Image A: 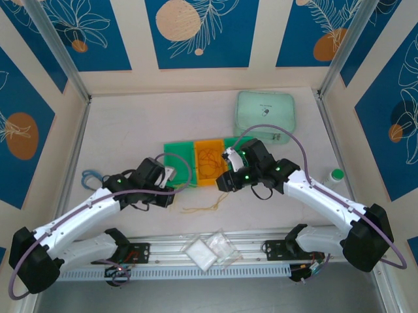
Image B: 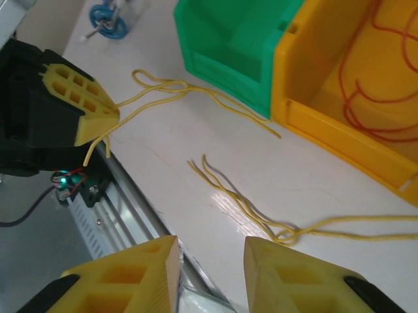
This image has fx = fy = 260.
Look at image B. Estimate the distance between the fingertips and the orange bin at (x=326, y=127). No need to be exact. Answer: roughly 13 centimetres
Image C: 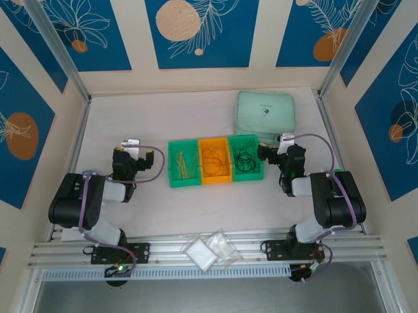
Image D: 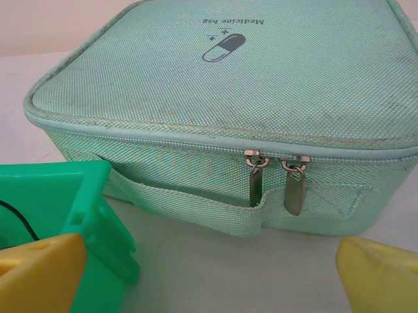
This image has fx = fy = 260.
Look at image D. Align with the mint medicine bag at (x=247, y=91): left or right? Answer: right
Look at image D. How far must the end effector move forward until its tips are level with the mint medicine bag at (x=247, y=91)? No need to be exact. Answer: roughly 8 centimetres
